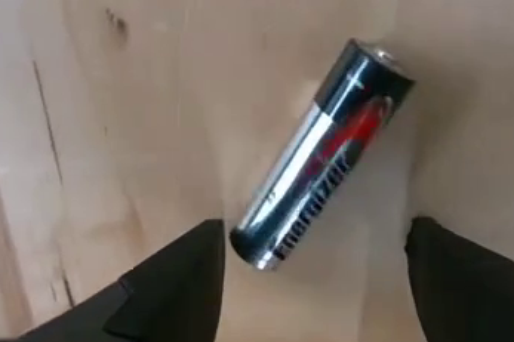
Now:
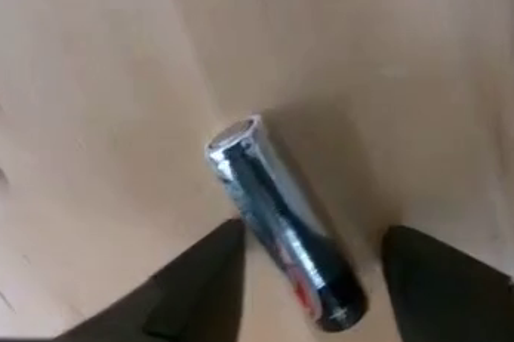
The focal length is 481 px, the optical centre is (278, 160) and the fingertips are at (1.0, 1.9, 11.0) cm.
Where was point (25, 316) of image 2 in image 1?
[74, 192]
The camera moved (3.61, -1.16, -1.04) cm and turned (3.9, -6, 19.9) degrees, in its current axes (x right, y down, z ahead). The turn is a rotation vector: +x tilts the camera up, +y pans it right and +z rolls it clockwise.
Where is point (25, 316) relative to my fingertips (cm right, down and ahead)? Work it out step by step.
Match in image 1: (74, 192)
Lens distortion: small
Corrected for the turn = (74, 192) rotated by (-3.9, 6, -19.9) degrees = (156, 280)
Parallax in x = 156 − 25 = 131 px
Pixels from centre = 156 − 278 = -122 px
Depth = (focal length × move right − pixels from centre × move ahead) ÷ parallax = (481 × 3.61 − (-122) × (-1.04)) ÷ 131 = (1736.41 − 126.88) ÷ 131 = 1609.53 ÷ 131 = 12.3 cm
Right of the camera = (x − centre x) × depth ÷ focal length = (25 − 278) × 12.3 ÷ 481 = -6.5 cm
Down from the camera = (y − centre y) × depth ÷ focal length = (316 − 160) × 12.3 ÷ 481 = 4.0 cm
Offset = (right, down, depth) − fingertips = (-6.5, 4.0, 12.3) − (1.0, 1.9, 11.0) = (-7.5, 2.1, 1.3) cm
Between the fingers? no
